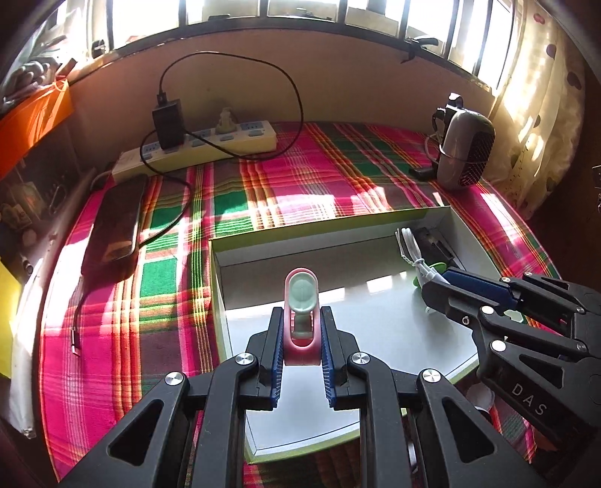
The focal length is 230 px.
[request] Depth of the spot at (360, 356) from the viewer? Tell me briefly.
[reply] 7.9 centimeters or so.
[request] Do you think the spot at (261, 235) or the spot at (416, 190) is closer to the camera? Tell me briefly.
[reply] The spot at (261, 235) is the nearer one.
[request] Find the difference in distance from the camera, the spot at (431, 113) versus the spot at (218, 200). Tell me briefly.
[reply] That's about 19.2 centimeters.
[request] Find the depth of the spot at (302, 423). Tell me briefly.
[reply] 11.9 centimeters from the camera.
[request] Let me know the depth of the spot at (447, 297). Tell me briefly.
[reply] Approximately 11.4 centimeters.
